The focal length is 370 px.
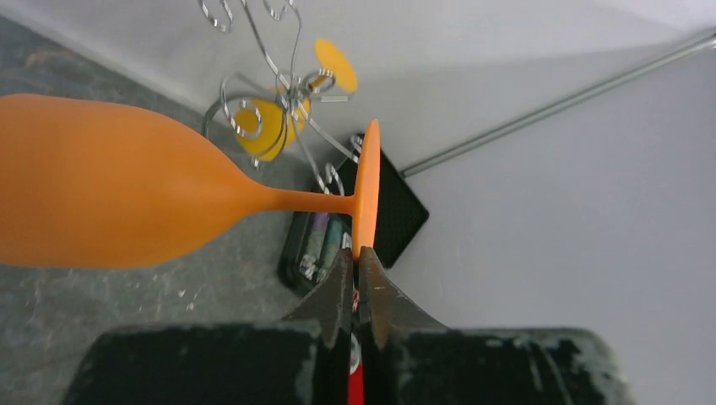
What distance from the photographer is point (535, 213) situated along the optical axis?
35.89 inches

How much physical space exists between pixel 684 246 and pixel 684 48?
0.451 meters

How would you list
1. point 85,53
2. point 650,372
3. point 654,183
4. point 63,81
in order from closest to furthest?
point 63,81 → point 85,53 → point 650,372 → point 654,183

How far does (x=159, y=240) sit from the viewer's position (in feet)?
0.506

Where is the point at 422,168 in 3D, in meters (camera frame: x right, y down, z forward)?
(0.178, -0.107, 1.106)

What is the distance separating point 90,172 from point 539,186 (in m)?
0.957

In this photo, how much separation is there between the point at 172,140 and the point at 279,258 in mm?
611

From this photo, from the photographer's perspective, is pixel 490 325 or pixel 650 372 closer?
pixel 650 372

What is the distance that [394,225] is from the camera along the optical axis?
3.281 feet

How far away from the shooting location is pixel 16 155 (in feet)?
0.441

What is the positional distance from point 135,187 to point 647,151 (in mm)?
999

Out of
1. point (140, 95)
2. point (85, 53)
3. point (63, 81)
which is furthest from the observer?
point (140, 95)

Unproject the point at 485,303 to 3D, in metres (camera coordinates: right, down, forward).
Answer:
(0.309, 0.252, 0.921)

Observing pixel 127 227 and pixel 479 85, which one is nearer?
pixel 127 227

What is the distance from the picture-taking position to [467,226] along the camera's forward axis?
0.996m

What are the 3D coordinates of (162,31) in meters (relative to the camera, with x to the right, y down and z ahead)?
(-0.318, -0.272, 0.571)

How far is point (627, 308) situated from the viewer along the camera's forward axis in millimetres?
764

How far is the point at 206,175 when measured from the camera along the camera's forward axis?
157mm

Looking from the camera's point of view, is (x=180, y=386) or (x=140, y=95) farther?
(x=140, y=95)

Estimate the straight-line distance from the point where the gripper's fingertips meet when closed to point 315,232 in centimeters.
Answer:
63.7

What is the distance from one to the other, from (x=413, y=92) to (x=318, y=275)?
44.9 cm

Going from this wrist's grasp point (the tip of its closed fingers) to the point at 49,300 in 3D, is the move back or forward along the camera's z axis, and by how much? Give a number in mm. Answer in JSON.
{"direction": "forward", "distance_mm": 257}

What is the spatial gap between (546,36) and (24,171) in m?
0.846

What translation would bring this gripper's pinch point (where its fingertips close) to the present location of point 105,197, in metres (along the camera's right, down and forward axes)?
(-0.098, -0.021, -0.009)

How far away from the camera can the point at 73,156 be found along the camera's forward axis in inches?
5.40

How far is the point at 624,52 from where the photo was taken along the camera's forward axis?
820mm

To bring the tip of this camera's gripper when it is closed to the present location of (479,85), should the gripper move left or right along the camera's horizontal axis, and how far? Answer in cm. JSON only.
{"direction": "right", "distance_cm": 26.7}
